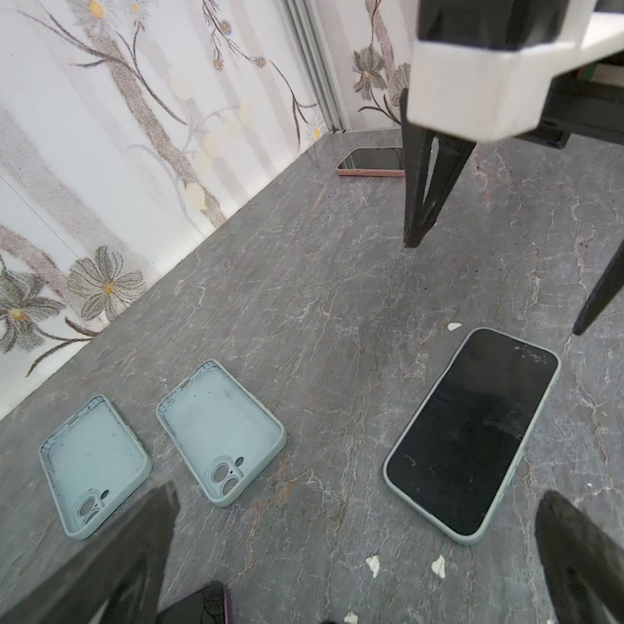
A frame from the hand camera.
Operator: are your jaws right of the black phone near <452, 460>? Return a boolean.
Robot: False
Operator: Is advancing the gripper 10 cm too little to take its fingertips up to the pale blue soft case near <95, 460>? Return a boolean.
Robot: True
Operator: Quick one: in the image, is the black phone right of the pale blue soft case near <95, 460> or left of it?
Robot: Right
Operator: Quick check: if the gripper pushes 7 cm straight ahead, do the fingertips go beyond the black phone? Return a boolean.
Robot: False
